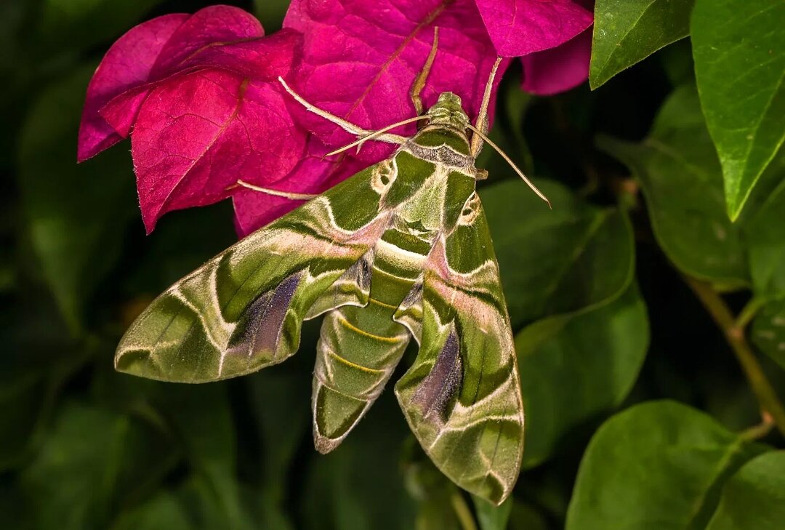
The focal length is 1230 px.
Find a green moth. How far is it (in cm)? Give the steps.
Position in the image: (365, 304)
Endpoints: (165, 292), (507, 314)
Size in pixels = √((507 - 165)² + (314 - 292)²) = 343 px
Actual size ≈ 5.0 cm
Depth = focal length × actual size / size in pixels = 1230 × 5.0 / 343 = 17.9 cm
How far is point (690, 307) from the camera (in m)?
0.229
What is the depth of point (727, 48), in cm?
14.2
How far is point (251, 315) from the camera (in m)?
0.179
